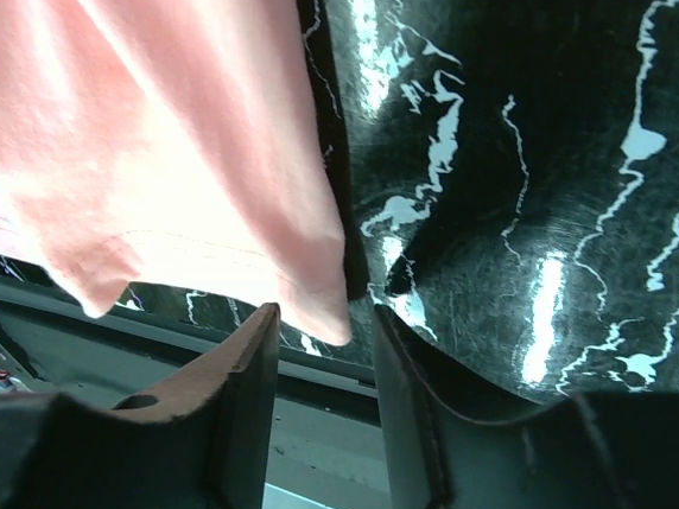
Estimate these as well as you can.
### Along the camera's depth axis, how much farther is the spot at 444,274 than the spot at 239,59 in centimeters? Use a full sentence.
The camera's distance to the spot at 444,274 is greater than its distance to the spot at 239,59 by 3.2 centimeters.

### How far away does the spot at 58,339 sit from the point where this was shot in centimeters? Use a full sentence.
The range from the camera to the spot at 58,339 is 30.4 centimeters.

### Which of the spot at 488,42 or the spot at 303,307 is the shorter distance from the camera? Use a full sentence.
Of the spot at 488,42 and the spot at 303,307, the shallower in depth is the spot at 488,42.

